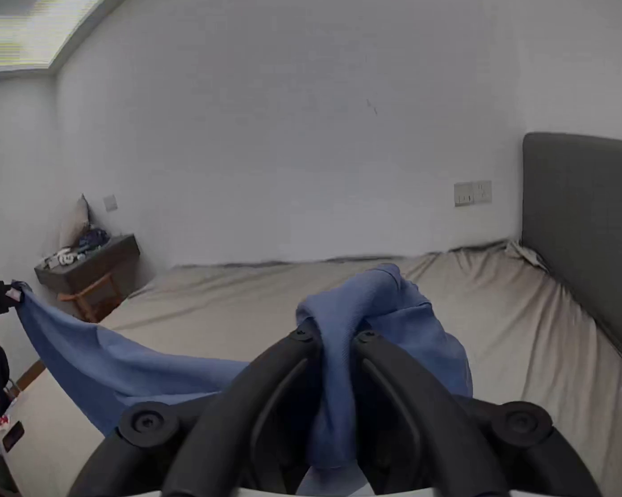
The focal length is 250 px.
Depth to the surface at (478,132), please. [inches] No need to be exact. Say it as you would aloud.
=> Thirty-two inches.
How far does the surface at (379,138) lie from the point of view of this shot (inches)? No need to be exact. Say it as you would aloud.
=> Thirty-six inches.
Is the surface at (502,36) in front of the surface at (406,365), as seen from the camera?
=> No.
